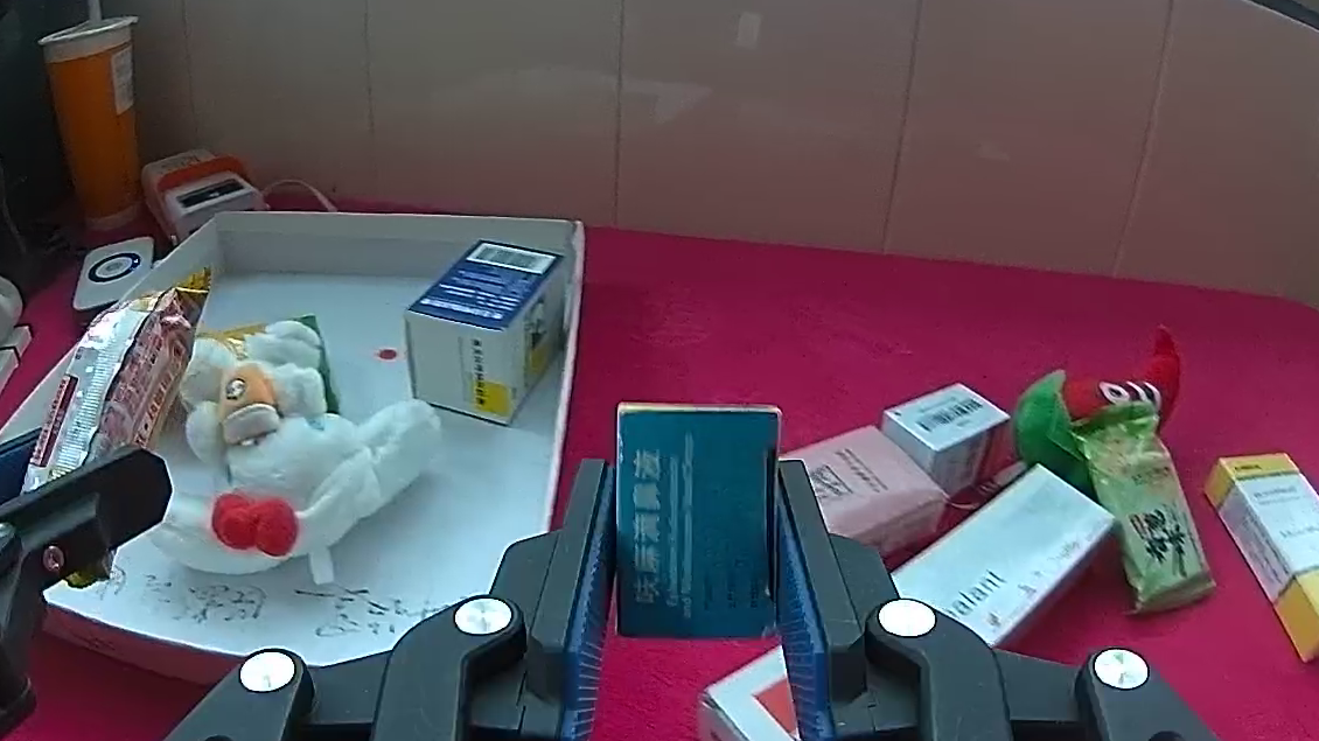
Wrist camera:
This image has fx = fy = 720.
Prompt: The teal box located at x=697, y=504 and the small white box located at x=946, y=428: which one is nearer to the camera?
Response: teal box

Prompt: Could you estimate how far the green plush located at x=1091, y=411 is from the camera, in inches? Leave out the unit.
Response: 10.9

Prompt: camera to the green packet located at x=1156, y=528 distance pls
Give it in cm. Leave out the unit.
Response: 23.7

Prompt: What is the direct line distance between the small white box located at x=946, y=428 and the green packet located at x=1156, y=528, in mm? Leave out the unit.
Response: 104

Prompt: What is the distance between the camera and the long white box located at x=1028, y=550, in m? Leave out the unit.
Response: 0.226

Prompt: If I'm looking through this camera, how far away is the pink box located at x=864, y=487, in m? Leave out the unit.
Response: 0.257

